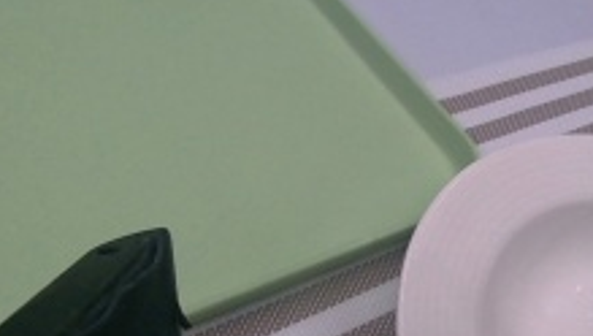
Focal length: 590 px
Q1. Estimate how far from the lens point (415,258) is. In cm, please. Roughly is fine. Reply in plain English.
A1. Seen from the camera, point (415,258) lies at a depth of 19 cm.

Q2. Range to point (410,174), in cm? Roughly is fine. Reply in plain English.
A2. The distance between the lens and point (410,174) is 26 cm.

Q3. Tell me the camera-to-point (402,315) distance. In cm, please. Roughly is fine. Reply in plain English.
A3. The z-distance from the camera to point (402,315) is 17 cm.

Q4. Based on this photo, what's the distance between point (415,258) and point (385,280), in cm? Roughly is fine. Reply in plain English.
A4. Point (415,258) and point (385,280) are 4 cm apart.

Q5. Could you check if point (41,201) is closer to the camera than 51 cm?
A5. yes

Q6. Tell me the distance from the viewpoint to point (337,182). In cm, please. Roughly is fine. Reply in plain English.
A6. Point (337,182) has a depth from the camera of 25 cm.

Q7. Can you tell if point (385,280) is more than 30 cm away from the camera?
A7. no

